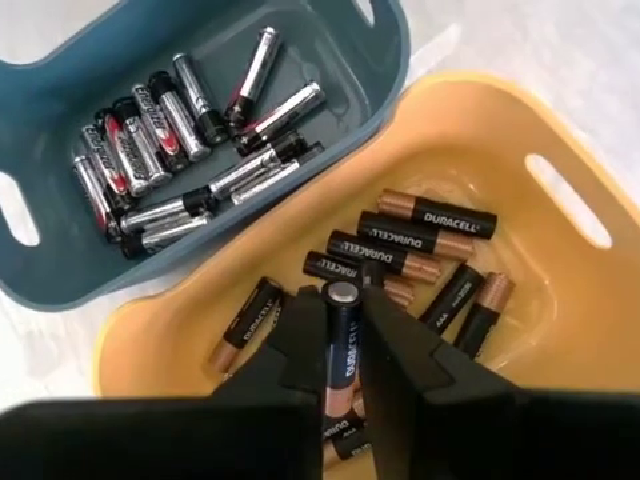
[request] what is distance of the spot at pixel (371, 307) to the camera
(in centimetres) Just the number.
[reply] 9.1
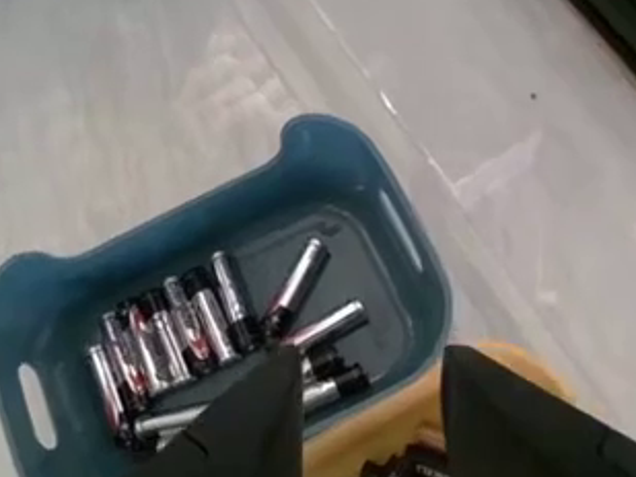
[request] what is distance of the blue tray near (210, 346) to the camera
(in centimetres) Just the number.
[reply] 27.1
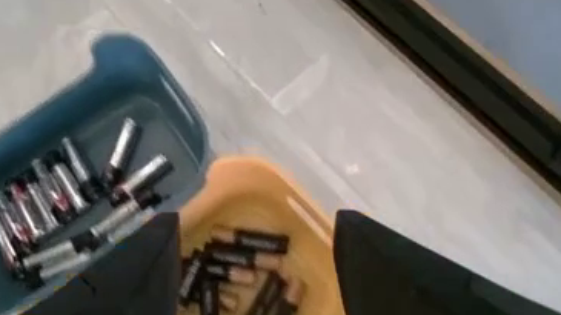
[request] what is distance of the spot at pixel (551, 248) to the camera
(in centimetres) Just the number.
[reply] 28.1
